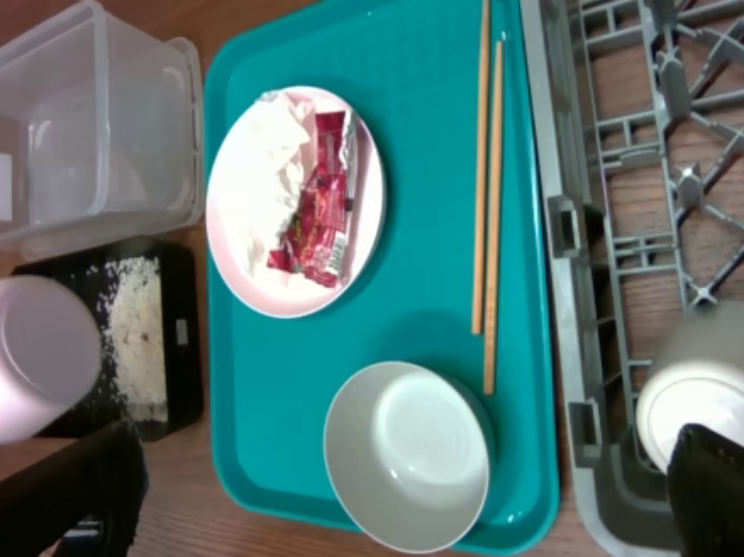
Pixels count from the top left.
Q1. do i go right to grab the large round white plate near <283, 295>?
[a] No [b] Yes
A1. [a]

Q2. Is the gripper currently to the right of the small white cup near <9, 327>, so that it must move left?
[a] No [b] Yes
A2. [b]

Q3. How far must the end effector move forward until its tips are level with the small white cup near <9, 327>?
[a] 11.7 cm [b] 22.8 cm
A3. [b]

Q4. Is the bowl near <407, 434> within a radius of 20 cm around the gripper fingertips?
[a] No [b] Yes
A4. [a]

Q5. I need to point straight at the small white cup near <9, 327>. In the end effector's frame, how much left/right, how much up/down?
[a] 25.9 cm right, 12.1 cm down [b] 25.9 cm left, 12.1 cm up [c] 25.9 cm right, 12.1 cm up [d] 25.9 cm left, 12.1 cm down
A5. [d]

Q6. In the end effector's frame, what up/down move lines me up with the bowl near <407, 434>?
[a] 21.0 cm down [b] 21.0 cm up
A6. [a]

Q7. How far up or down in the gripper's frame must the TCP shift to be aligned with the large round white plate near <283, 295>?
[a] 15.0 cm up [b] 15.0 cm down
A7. [b]

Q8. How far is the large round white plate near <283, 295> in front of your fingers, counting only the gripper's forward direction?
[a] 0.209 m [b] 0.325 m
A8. [b]

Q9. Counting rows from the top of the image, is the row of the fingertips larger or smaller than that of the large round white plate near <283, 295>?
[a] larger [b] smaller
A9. [a]

